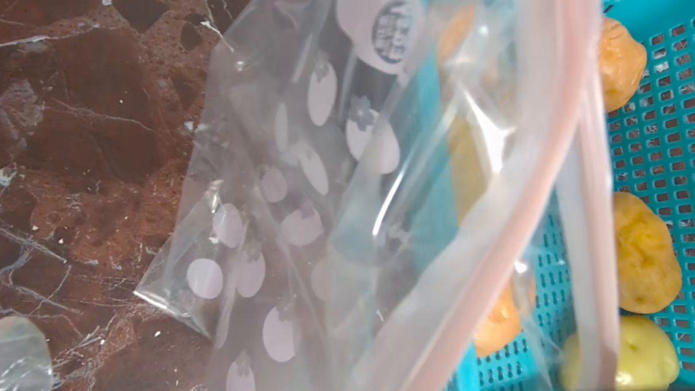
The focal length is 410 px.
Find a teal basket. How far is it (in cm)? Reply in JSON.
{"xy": [689, 140], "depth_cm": 31.0}
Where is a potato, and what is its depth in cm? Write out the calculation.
Pixel: (649, 271)
Endpoints: (645, 203), (652, 312)
Size in the image = √((652 - 645)² + (312 - 203)²) = 109 px
Physical size ≈ 7.8 cm
Depth = focal length · physical size / size in the image = 410 · 7.8 / 109 = 29.3 cm
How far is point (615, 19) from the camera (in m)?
0.330
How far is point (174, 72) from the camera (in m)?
0.269
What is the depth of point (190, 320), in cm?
26.1
